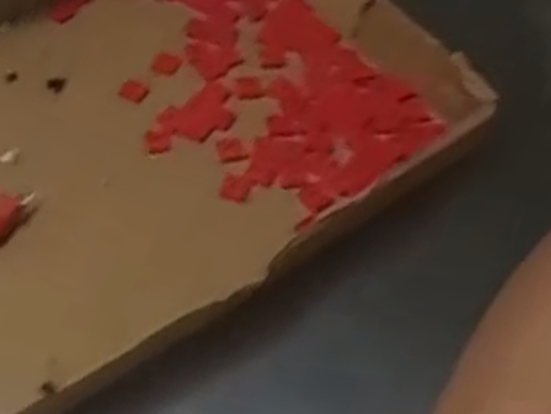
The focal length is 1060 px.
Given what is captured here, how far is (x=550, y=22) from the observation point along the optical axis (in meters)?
0.596

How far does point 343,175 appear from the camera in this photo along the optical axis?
1.710ft

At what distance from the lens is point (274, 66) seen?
1.854ft

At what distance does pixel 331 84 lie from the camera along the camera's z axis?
0.559 metres

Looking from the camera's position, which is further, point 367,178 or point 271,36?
point 271,36

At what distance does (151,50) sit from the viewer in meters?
0.570

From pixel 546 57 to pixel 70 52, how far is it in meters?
0.258

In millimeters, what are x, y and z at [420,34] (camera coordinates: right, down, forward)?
(74, -89, 553)

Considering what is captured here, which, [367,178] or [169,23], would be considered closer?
[367,178]

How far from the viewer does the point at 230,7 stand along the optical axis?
59.0 centimetres

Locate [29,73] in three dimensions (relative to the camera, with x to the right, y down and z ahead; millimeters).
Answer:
(-130, -70, 545)

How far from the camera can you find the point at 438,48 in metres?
0.549

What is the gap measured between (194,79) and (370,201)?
128 millimetres

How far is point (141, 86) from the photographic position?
0.542 m

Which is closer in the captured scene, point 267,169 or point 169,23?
point 267,169

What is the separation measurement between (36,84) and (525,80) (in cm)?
26.2

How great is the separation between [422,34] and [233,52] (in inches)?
3.88

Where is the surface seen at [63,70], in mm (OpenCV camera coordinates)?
(-112, -72, 548)

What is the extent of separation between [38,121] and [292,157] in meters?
0.132

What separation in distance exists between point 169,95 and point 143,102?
0.050ft

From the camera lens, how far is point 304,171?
1.709ft
